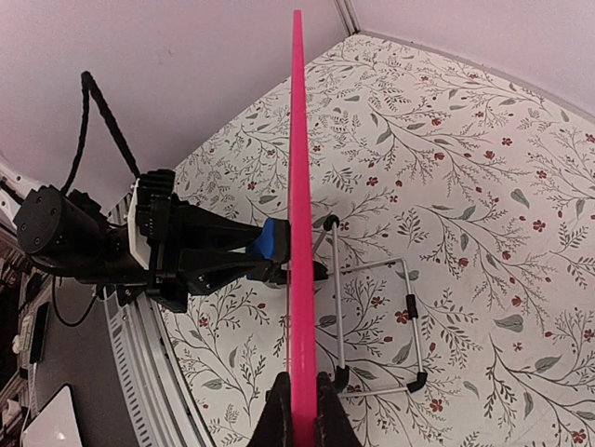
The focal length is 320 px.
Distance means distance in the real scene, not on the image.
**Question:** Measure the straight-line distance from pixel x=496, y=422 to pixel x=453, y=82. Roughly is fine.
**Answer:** 20 inches.

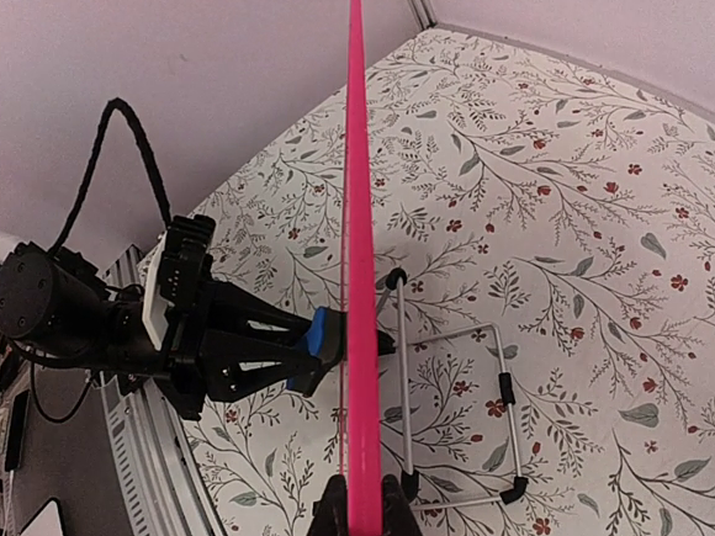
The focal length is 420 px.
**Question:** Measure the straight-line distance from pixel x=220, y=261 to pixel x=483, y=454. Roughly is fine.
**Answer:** 17 inches.

